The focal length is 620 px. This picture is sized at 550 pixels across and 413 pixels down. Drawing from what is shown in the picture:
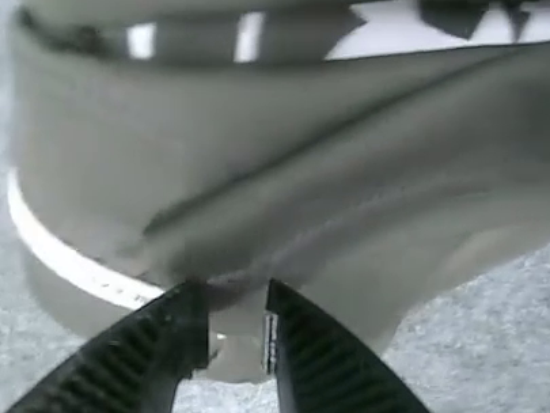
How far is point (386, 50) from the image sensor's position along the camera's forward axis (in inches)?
4.88

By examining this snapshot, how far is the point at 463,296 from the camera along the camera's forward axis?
0.180m

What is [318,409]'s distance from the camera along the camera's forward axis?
0.095m

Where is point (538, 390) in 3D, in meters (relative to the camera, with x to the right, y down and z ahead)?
(0.082, 0.058, 0.198)

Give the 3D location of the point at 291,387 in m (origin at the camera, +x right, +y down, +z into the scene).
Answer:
(0.003, 0.030, 0.102)

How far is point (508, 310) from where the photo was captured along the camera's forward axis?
18.2 cm

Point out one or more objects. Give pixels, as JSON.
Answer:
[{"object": "thin white strip", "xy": [67, 261]}, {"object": "dark green shirt", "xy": [359, 174]}]

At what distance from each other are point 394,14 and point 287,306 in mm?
61

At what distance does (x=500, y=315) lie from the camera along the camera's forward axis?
183 mm

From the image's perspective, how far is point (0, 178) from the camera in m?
0.159

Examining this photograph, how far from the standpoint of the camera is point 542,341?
0.188 m

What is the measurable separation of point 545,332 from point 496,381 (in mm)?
22

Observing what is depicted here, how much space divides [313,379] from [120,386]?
0.032 meters

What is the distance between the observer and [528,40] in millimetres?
127
